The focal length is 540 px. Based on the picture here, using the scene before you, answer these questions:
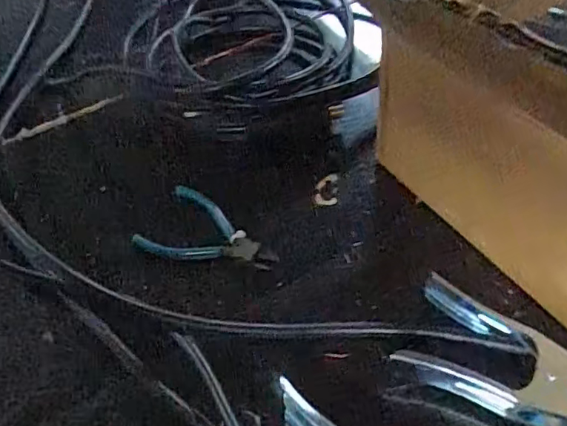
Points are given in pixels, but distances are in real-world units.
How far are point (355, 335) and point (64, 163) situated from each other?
370 millimetres

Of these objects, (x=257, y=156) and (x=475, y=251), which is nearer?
(x=475, y=251)

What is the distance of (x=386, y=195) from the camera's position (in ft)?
1.56

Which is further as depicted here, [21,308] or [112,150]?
[112,150]

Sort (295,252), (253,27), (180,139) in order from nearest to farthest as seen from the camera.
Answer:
(295,252), (180,139), (253,27)

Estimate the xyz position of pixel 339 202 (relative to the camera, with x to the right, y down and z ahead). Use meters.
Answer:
(0.050, -0.010, 0.480)

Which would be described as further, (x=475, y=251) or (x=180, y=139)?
(x=180, y=139)

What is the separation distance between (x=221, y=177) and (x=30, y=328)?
247 millimetres

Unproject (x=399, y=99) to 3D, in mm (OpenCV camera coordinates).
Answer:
(93, -91, 426)

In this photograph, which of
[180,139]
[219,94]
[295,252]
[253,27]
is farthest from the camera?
[253,27]

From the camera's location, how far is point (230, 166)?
0.58 meters

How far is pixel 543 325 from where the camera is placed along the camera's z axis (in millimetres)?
400

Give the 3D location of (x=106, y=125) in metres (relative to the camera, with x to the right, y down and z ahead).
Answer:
(-0.188, -0.093, 0.571)

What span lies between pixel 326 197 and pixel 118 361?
0.22 meters

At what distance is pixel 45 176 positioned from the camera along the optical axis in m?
0.59

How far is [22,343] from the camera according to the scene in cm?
41.9

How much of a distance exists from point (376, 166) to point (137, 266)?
0.758 feet

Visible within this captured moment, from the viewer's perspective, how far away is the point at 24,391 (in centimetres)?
40.3

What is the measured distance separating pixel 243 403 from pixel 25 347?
17.3cm

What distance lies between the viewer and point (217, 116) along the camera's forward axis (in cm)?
53.9

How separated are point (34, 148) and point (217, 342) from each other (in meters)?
0.33

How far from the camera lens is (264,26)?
61.5 centimetres

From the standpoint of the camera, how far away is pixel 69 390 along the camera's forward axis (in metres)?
0.40
